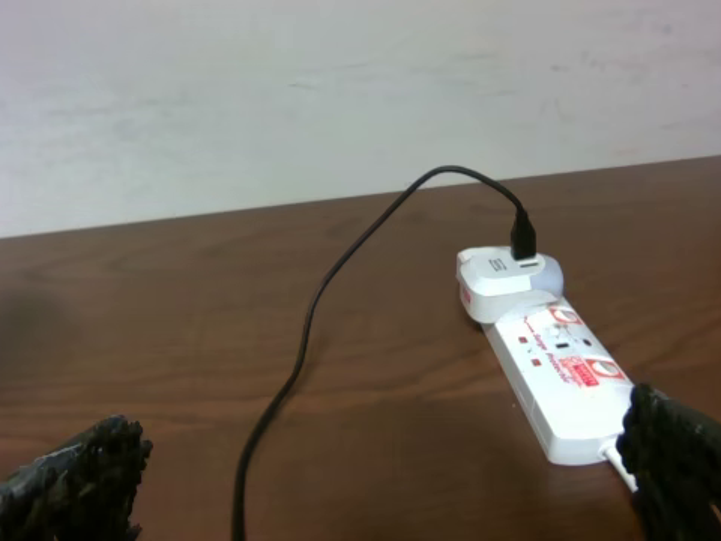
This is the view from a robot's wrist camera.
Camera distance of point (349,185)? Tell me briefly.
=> Along the camera's viewing axis, point (349,185) is 612 mm out.
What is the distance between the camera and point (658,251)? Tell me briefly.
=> In camera coordinates, point (658,251) has a depth of 445 mm.
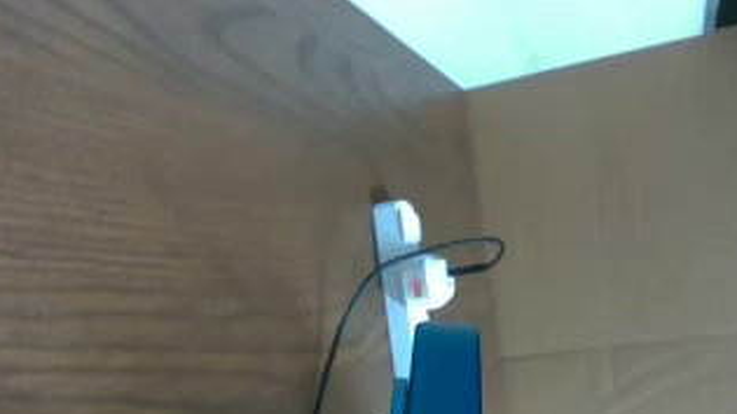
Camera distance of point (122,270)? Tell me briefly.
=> Along the camera's viewing axis, point (122,270) is 403 mm out.
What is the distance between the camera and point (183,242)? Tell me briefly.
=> In camera coordinates, point (183,242) has a depth of 455 mm.
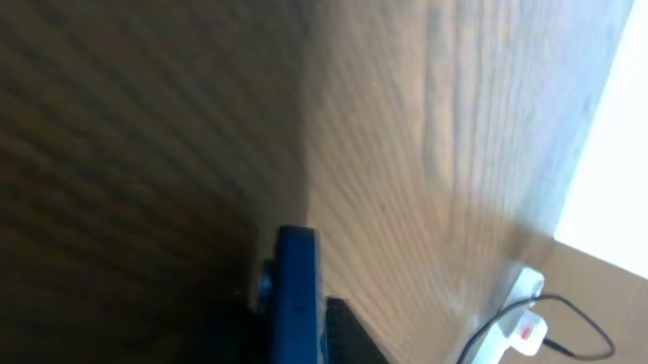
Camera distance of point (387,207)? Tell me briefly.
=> Along the camera's viewing axis, point (387,207) is 147 mm out.
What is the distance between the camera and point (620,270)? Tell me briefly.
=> In camera coordinates, point (620,270) has a depth of 1023 mm.
